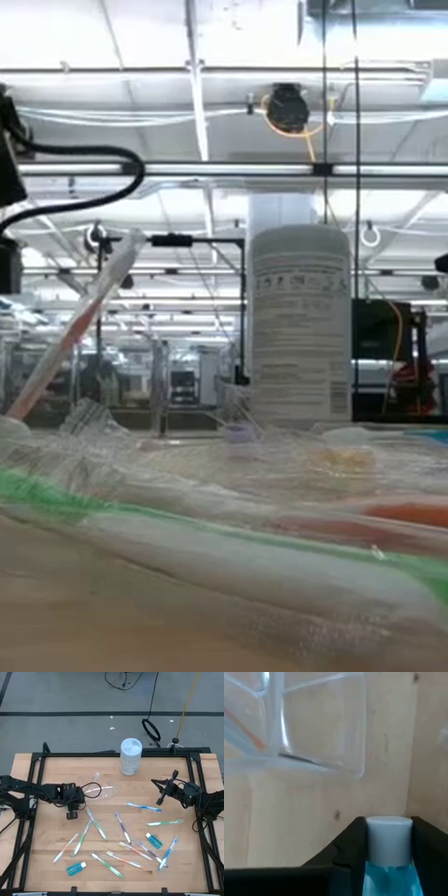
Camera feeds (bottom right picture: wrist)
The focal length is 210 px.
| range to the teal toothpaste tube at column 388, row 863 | 0.09 meters |
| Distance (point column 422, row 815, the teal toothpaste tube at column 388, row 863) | 0.03 meters |
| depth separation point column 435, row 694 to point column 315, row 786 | 0.02 meters |
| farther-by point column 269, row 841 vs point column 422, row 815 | 0.03 meters |
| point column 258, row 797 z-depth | 0.12 meters |
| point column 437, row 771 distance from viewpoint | 0.09 meters |
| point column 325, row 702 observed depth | 0.11 meters |
